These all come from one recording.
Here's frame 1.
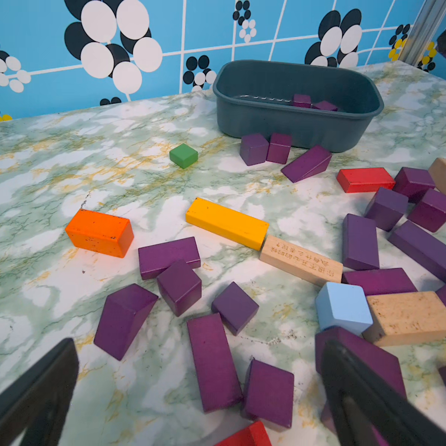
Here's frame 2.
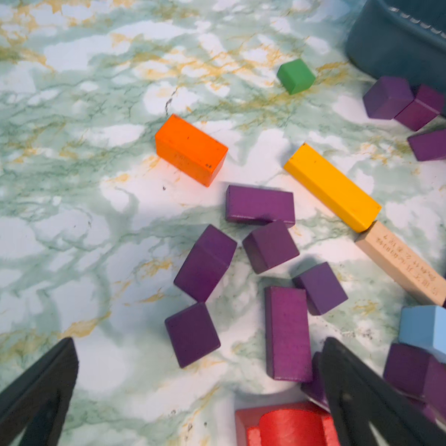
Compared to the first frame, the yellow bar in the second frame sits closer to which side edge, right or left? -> Right
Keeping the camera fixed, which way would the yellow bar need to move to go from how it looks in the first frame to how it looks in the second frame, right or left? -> Right
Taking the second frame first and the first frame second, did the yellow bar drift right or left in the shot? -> Left
